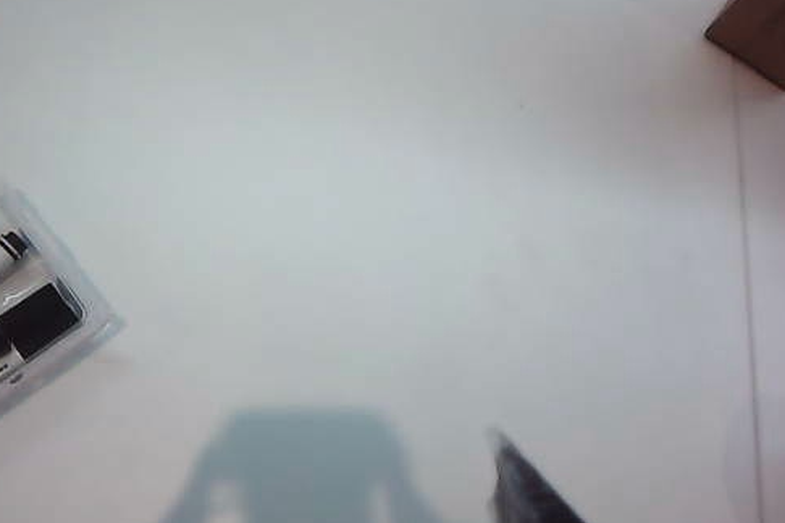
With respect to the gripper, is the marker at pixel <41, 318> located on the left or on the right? Left.
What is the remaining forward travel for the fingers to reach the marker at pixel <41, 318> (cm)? Roughly 21.3 cm ahead of the tips.
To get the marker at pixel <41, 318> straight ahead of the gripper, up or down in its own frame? It's down.
